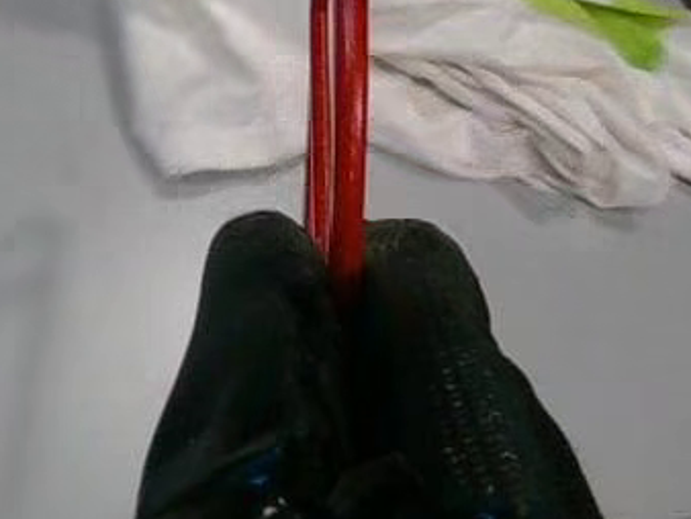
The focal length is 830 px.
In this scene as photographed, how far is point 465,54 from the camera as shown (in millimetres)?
421

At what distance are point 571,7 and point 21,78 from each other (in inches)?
12.31

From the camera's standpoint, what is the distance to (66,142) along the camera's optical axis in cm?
31.6

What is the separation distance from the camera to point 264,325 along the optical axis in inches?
2.76

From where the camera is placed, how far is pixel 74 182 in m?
0.31

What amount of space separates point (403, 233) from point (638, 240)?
15.89 inches

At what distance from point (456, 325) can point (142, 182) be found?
0.882ft

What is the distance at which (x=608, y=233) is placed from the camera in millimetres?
451

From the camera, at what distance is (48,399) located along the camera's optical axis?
26.5 cm

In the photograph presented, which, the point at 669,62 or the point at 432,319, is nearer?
the point at 432,319

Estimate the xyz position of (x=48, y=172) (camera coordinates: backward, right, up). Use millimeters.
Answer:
(-306, -113, 33)

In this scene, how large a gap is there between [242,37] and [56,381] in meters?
0.18

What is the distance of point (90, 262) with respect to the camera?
296 millimetres

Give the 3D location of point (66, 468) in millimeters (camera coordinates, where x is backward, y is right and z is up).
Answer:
(-258, -87, -65)

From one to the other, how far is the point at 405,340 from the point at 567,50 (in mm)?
412

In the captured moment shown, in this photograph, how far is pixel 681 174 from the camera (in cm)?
50.6

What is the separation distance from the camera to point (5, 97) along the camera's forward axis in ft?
1.03

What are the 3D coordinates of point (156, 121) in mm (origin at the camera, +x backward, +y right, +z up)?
(-338, -79, 57)

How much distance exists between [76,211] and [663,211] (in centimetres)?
33.2
